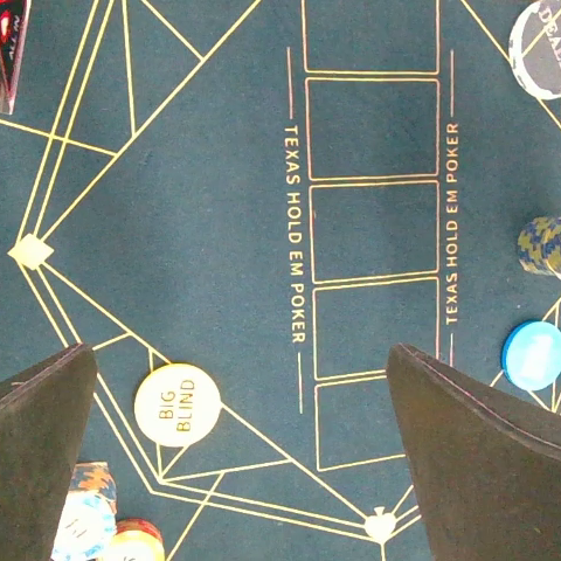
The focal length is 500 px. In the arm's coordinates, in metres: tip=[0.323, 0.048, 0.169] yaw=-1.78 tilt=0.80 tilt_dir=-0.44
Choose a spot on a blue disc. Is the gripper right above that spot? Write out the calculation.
Blue disc: at (532, 361)
Spot straight below the gripper: (188, 293)
Error right in the picture: about 0.241 m
Error up in the picture: about -0.054 m
Picture right, in the arm's axes = (cos(yaw), sin(yaw)) = (cos(-1.78), sin(-1.78)) = (-0.208, -0.978)
Picture up, in the arm's axes = (-sin(yaw), cos(yaw)) = (0.978, -0.208)
Move = error right * picture right + error up * picture up = 0.241 * (-0.208, -0.978) + (-0.054) * (0.978, -0.208) = (-0.103, -0.224) m
Target = tip + move = (0.323, 0.048) + (-0.103, -0.224) = (0.220, -0.176) m
Length of the move = sqrt((-0.103)^2 + (-0.224)^2) = 0.247 m
Lined up (within 0.02 m)? 0.247 >= 0.02, so no
